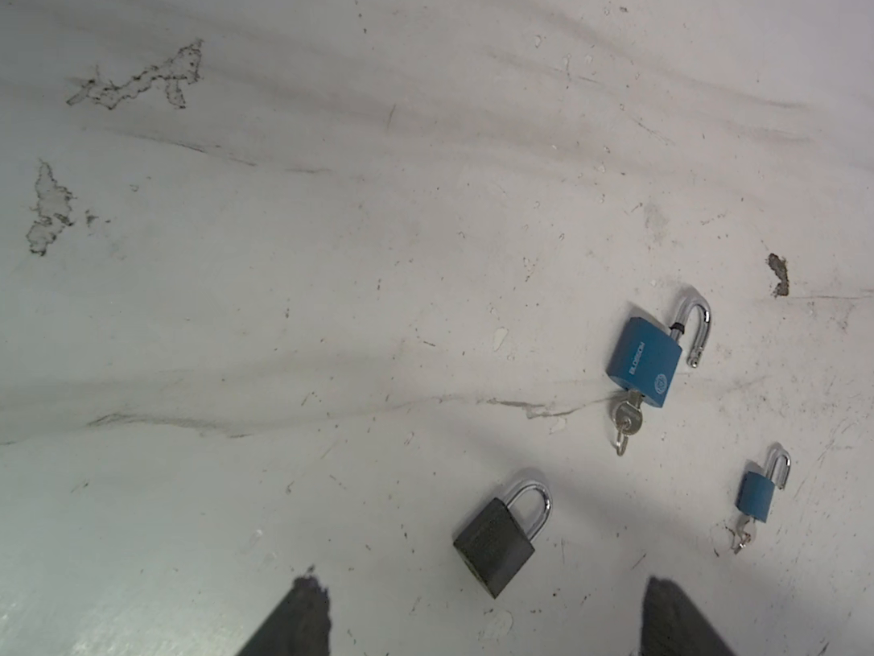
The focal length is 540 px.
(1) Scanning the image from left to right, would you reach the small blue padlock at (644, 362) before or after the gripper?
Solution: After
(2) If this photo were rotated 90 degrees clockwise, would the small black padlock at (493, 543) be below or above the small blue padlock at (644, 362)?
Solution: Above
